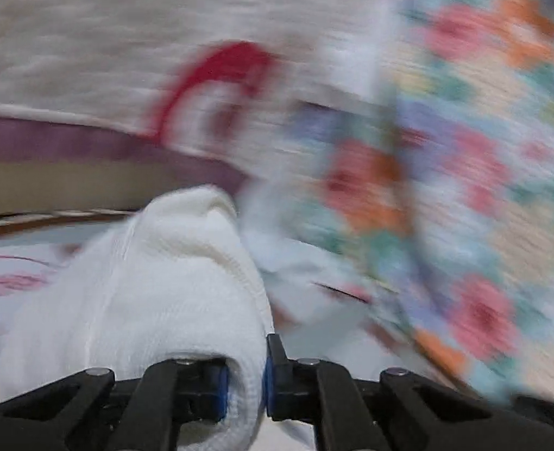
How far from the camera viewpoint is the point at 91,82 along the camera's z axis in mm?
383

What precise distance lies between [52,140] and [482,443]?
0.447 metres

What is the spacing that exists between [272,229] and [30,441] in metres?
0.668

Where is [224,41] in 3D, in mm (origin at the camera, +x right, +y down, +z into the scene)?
(-61, -230, 469)

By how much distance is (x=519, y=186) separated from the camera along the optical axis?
2.283 feet

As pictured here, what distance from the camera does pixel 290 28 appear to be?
560 mm

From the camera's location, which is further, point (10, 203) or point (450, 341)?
point (450, 341)

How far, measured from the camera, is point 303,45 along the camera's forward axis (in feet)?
2.002

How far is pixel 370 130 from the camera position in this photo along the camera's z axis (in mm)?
778

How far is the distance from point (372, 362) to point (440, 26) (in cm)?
67.3

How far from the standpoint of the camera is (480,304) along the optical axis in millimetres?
693

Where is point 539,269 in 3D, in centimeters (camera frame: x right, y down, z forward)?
(52.0, 7.6, 68.0)

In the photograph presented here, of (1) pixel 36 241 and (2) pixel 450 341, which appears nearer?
(1) pixel 36 241

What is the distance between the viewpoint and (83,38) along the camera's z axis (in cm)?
34.2

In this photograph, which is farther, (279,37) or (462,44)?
(462,44)

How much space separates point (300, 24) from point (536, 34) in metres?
0.535

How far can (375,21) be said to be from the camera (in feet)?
2.045

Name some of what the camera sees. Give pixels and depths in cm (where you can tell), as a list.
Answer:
- garment (159,304)
- quilted bedspread (22,48): 29.7 cm
